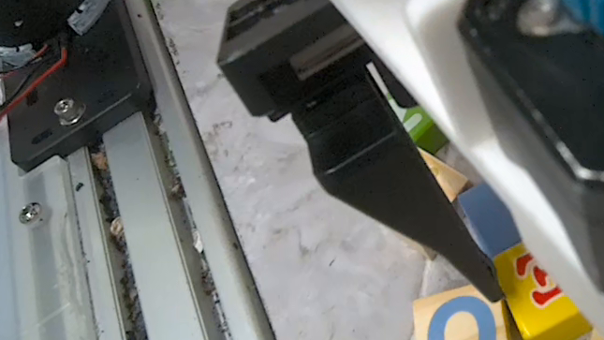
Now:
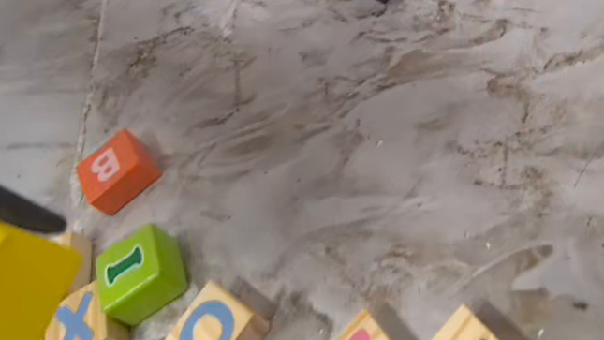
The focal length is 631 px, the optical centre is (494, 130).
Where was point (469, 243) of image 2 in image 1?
out of view
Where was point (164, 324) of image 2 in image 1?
hidden
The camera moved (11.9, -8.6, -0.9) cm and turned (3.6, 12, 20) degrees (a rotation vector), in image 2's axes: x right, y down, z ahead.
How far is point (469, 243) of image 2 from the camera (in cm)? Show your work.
Same point in image 1: out of view, so can't triangulate
Depth ≈ 25.8 cm
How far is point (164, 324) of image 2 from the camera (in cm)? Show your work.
Same point in image 1: hidden, so can't triangulate
Depth ≈ 27.6 cm
